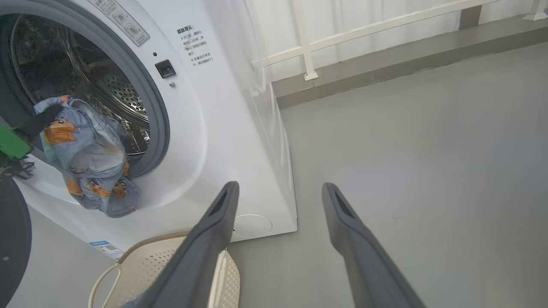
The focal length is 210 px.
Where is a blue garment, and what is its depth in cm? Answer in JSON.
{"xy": [85, 146], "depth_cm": 31.4}
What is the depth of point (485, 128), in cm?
58.9
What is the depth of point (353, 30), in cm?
96.1
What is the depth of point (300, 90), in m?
1.005
